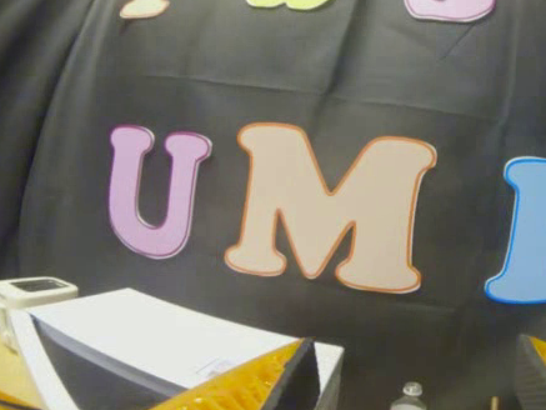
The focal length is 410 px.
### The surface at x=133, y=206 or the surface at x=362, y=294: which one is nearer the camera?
the surface at x=362, y=294

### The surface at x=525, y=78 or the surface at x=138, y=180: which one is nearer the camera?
the surface at x=525, y=78

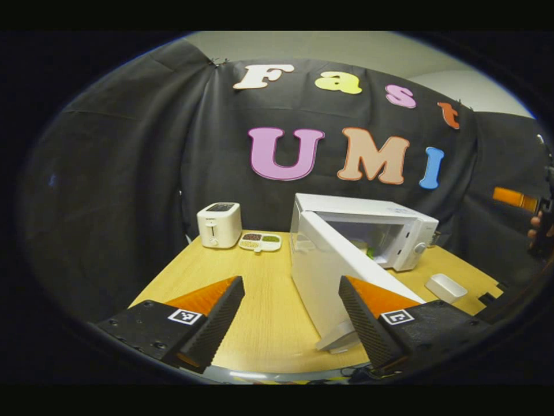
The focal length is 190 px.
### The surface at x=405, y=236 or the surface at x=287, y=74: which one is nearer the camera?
the surface at x=405, y=236

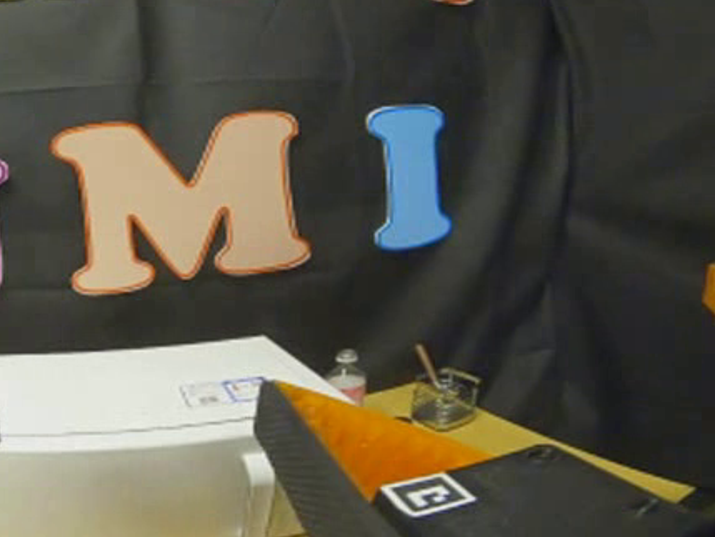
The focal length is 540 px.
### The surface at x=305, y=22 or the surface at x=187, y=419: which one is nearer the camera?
the surface at x=187, y=419

